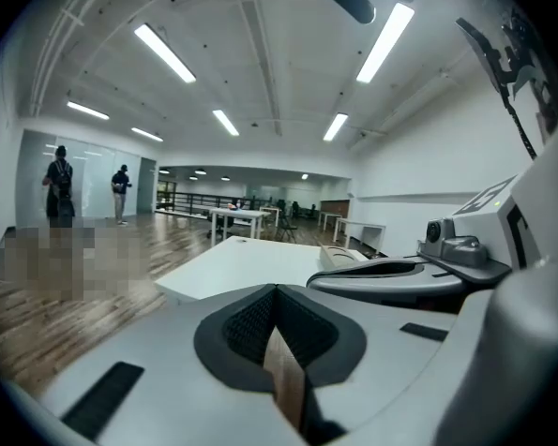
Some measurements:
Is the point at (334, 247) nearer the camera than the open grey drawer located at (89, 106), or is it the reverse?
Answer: no open grey drawer in this image
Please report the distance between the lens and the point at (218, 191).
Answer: ~5.38 m
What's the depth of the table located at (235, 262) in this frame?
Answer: ~0.52 m
